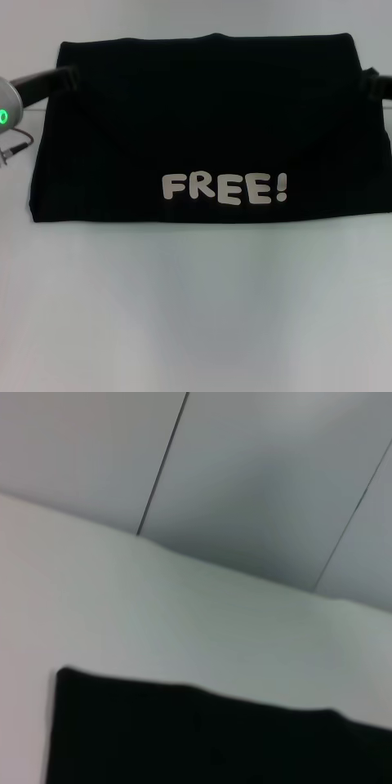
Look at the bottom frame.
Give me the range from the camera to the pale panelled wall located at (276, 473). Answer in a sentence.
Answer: The pale panelled wall located at (276, 473) has a depth from the camera of 82.1 centimetres.
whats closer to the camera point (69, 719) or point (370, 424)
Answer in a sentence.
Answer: In this photo, of point (69, 719) and point (370, 424), the one closer to the camera is point (69, 719).
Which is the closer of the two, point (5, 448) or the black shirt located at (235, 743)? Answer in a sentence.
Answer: Of point (5, 448) and the black shirt located at (235, 743), the lower depth value goes to the black shirt located at (235, 743).
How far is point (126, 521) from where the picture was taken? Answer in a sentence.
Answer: The distance between the camera and point (126, 521) comes out to 81.6 centimetres.
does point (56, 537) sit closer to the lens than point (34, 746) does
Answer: No.
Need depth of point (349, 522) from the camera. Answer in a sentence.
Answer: From the lens, point (349, 522) is about 88.2 centimetres away.
